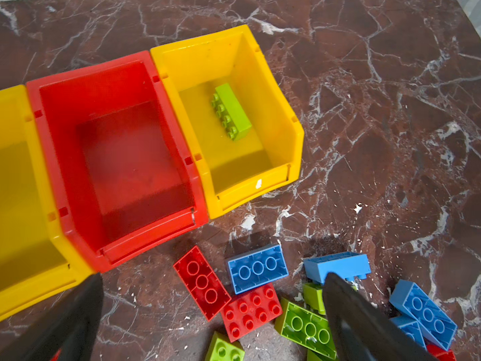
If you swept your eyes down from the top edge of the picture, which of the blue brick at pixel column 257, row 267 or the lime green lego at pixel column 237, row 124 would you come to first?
the lime green lego
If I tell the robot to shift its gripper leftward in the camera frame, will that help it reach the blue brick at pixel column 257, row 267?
no
